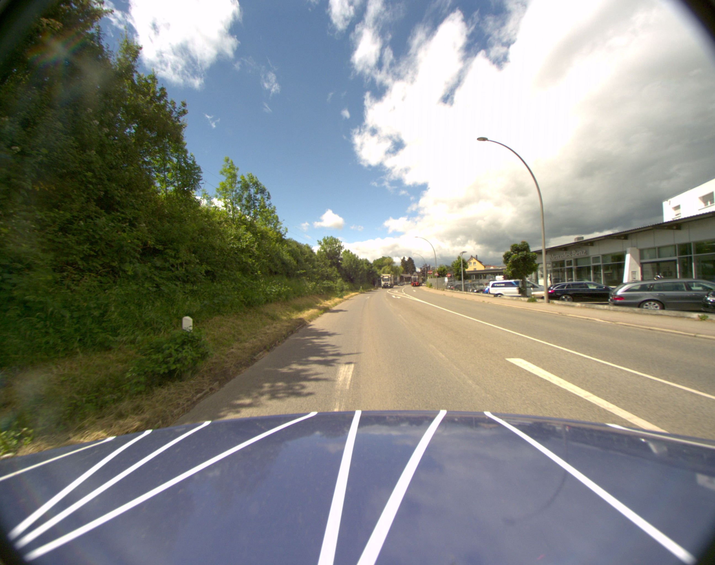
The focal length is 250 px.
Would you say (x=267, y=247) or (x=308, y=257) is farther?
(x=308, y=257)

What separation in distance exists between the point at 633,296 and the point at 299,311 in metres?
15.4

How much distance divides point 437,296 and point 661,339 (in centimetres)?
2065

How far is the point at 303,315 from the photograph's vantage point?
11.7 meters

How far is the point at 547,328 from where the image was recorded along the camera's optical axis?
8.42 m

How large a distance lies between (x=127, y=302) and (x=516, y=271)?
23.9m

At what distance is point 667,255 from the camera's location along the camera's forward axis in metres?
19.4

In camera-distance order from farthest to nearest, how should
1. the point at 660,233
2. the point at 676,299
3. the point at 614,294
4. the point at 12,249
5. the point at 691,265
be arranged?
the point at 660,233 > the point at 691,265 > the point at 614,294 > the point at 676,299 > the point at 12,249

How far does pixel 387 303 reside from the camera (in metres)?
19.1

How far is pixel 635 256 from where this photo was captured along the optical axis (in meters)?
21.3

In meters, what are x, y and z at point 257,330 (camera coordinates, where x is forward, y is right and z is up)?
(8.21, -3.31, -1.46)

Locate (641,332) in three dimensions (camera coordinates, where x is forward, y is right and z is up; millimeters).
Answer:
(7481, 8413, -1395)

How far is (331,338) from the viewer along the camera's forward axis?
25.2ft

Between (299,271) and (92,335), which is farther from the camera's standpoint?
(299,271)

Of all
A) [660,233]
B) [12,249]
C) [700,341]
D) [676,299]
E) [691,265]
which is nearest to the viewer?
[12,249]

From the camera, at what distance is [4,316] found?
11.3 feet

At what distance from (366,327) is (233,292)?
4963 mm

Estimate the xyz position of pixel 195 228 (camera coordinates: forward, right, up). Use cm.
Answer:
(858, -558, 193)

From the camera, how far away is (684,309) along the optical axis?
33.4 feet

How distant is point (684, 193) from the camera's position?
28339 millimetres

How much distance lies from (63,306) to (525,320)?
12826mm

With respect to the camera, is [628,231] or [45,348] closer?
[45,348]

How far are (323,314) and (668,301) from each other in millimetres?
15041
